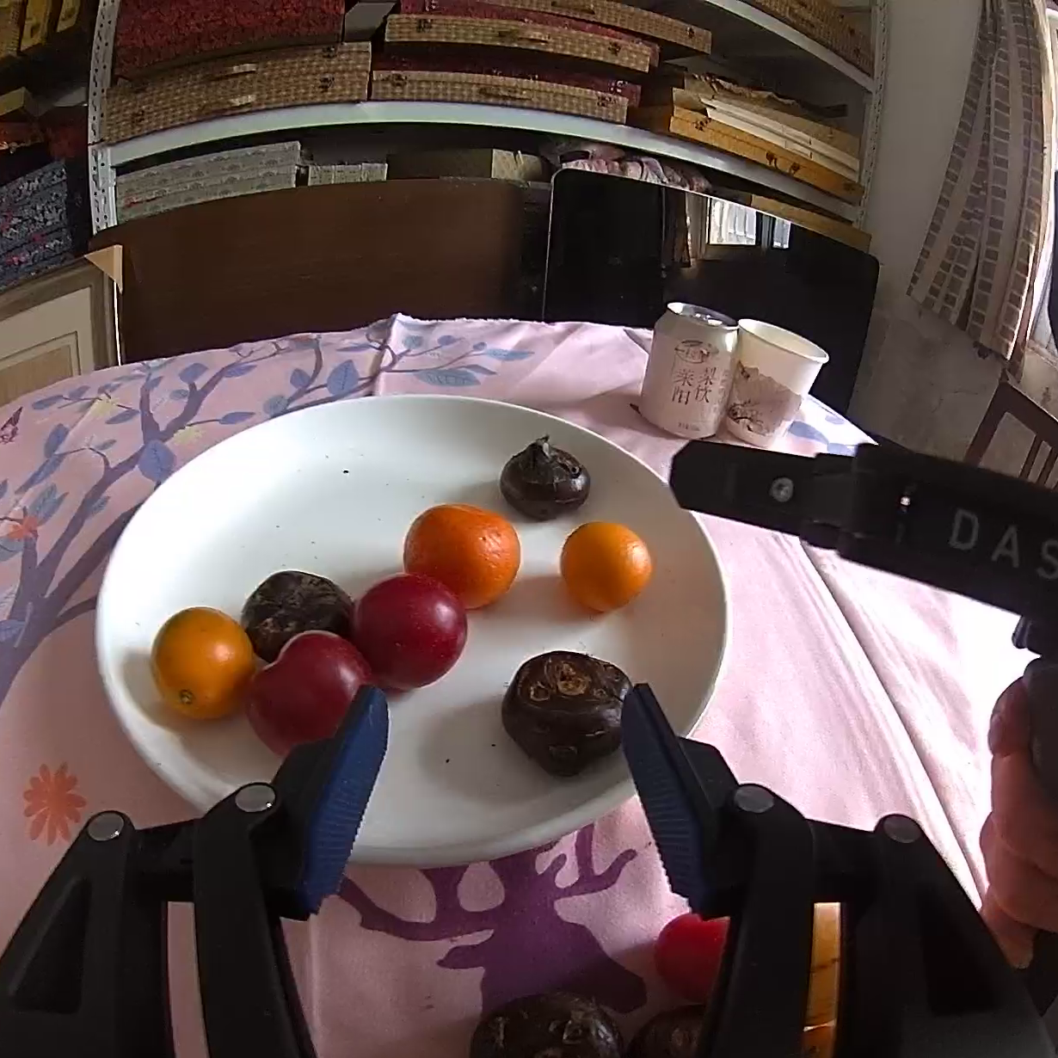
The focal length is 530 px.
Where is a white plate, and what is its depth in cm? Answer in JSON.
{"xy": [321, 491], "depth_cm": 26.9}
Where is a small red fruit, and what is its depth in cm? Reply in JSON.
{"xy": [407, 623], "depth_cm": 16.6}
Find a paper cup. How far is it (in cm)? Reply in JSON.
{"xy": [775, 363], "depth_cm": 31.9}
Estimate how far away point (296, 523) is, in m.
0.25
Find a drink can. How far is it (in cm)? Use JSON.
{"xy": [684, 394], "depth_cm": 34.3}
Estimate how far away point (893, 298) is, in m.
1.03
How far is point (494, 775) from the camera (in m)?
0.16
